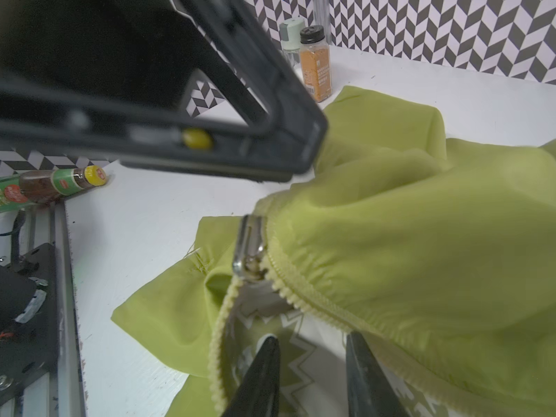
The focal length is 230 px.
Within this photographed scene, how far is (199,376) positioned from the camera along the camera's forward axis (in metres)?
0.173

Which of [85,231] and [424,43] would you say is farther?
[424,43]

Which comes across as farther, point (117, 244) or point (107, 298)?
point (117, 244)

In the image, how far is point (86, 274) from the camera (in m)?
0.319

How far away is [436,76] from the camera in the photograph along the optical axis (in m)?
0.433

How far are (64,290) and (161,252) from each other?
0.120m

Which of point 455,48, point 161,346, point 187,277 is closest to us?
point 161,346

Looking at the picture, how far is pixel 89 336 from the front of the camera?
0.257 metres

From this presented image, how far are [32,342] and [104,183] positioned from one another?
0.884 ft

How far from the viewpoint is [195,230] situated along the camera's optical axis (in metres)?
0.318

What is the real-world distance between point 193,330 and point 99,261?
0.216 m

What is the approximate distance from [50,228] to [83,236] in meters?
0.069

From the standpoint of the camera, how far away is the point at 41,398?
9.03 inches

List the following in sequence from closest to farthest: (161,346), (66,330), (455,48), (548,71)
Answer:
(161,346) < (66,330) < (548,71) < (455,48)

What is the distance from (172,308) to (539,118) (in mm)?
506

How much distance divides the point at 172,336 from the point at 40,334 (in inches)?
6.98

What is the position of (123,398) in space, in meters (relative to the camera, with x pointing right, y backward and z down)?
(-0.132, -0.209, 0.153)

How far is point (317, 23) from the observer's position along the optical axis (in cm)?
66.7

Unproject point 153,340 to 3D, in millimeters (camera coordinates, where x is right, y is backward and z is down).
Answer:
(-100, -196, 101)

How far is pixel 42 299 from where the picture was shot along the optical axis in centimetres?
28.7

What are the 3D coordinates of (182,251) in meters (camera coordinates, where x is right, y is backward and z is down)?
(-0.116, -0.300, 0.051)

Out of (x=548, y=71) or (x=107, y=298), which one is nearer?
(x=107, y=298)

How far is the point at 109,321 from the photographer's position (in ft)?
0.863
